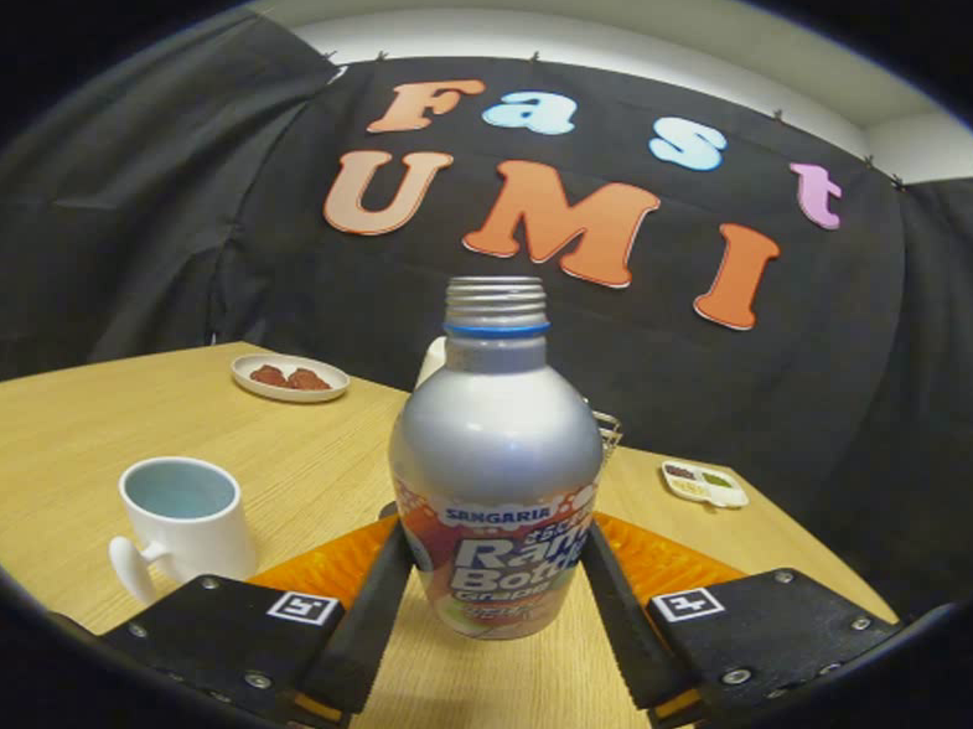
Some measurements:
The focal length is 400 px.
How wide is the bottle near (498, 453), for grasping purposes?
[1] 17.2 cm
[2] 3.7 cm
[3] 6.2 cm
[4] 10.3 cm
[3]
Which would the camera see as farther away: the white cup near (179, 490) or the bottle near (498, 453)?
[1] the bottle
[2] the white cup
[2]
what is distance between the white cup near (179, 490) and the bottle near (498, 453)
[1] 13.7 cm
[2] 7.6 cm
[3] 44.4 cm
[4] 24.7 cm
[4]
